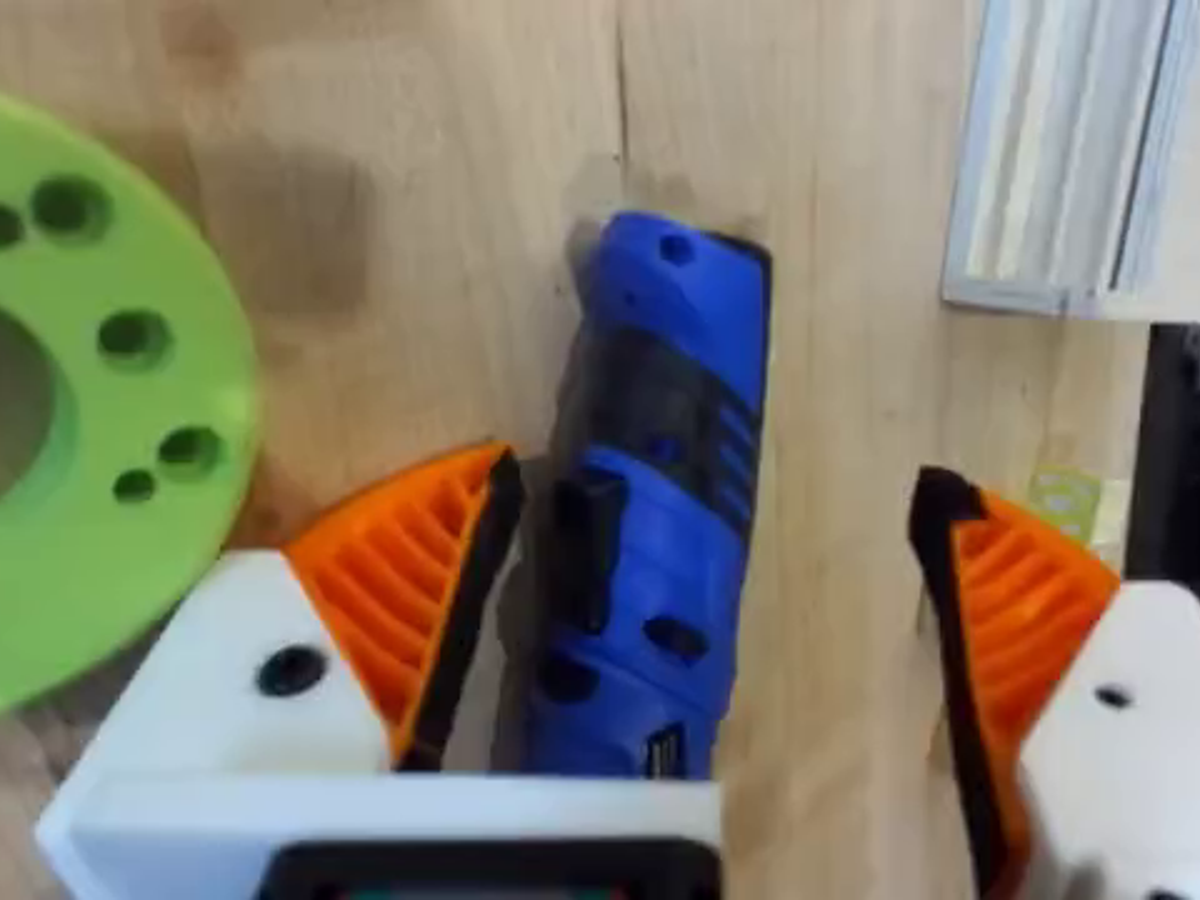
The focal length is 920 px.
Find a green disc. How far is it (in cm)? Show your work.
Location: (26, 223)
Endpoints: (68, 131), (68, 676)
Size in pixels = 676 − 131 = 545 px
Actual size ≈ 7.7 cm
Depth = focal length × actual size ÷ size in pixels = 920 × 7.7 ÷ 545 = 13.0 cm
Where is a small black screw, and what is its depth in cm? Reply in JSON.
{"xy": [293, 671], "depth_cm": 14.8}
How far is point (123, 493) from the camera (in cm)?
13.8
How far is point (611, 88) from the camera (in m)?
0.20
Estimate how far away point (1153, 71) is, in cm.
28.6
